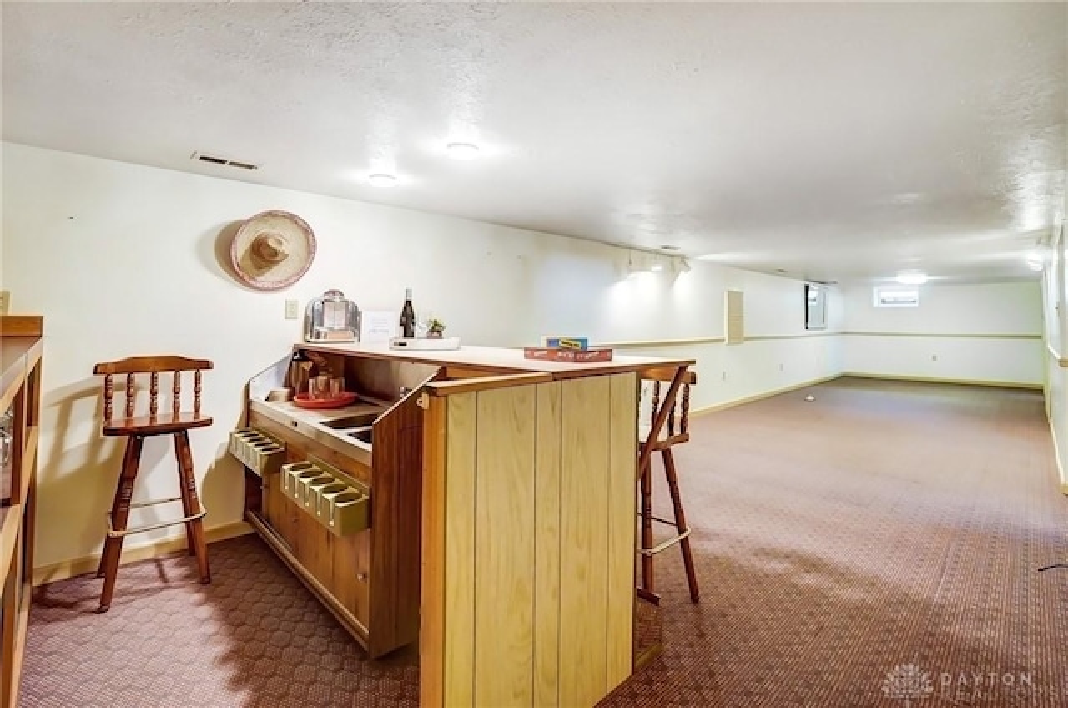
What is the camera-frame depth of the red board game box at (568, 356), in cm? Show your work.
Edges: (523, 355), (613, 356)
Physical size parallel to the image plane ≈ 30.2 cm
Apparent size = √((613 − 523)² + (356 − 355)²) = 90 px
Focal length ≈ 520 px
Depth = focal length × physical size ÷ apparent size = 520 × 30.2 ÷ 90 = 174.5 cm
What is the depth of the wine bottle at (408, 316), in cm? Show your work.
Edges: (408, 288), (407, 338)
Physical size parallel to the image plane ≈ 31.2 cm
Apparent size = √((408 − 407)² + (338 − 288)²) = 50 px
Depth = focal length × physical size ÷ apparent size = 520 × 31.2 ÷ 50 = 324.5 cm
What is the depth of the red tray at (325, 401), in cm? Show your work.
Edges: (293, 401), (356, 399)
Physical size parallel to the image plane ≈ 31.6 cm
Apparent size = √((356 − 293)² + (401 − 399)²) = 63 px
Depth = focal length × physical size ÷ apparent size = 520 × 31.6 ÷ 63 = 260.8 cm
